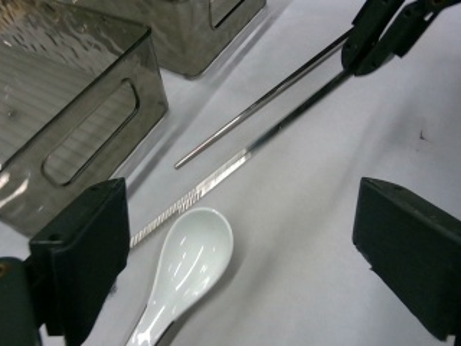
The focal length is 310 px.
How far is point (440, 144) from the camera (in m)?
0.23
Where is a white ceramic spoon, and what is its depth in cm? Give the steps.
Location: (190, 263)
Edges: (155, 272), (207, 290)
Apparent size = √((207 − 155)² + (290 − 272)²) = 55 px
True size ≈ 3.4 cm
Distance = focal length × true size ÷ apparent size = 310 × 3.4 ÷ 55 = 19.2 cm
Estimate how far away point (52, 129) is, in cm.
17.3
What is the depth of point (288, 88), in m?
0.28
